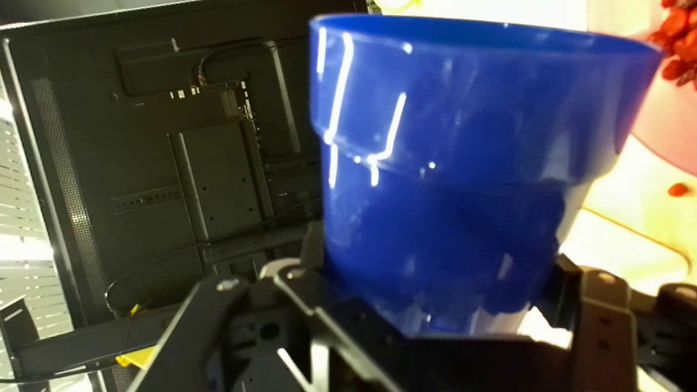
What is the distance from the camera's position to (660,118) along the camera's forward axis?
7.43 inches

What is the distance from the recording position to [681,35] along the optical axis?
151mm

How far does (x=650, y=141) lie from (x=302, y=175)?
92.4cm

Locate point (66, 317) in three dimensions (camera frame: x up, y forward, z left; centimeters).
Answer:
(-30.2, 98.9, 70.0)

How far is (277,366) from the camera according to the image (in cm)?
103.9

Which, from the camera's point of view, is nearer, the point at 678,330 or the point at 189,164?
the point at 678,330

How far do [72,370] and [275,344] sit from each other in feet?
3.314

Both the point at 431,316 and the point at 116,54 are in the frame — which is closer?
the point at 431,316

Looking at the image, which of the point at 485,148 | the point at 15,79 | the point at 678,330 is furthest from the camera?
the point at 15,79

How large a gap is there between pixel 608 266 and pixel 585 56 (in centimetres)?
15.4

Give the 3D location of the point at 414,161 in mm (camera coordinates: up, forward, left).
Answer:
(8, 89, -15)

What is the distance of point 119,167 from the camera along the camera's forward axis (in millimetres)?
969

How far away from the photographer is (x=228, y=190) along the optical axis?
1.022m

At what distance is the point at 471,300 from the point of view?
0.113 metres

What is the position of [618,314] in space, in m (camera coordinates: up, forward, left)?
(-0.028, 0.094, -0.063)

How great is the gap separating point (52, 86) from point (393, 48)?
1.132 meters

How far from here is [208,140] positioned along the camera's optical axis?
1.010m

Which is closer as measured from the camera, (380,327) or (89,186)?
(380,327)

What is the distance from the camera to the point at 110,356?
88.8 centimetres

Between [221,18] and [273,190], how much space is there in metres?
0.452

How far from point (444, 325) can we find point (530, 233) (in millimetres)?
39

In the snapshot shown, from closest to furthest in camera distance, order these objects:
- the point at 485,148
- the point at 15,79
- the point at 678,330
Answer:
the point at 485,148
the point at 678,330
the point at 15,79

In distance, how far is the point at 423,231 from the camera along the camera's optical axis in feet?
0.328
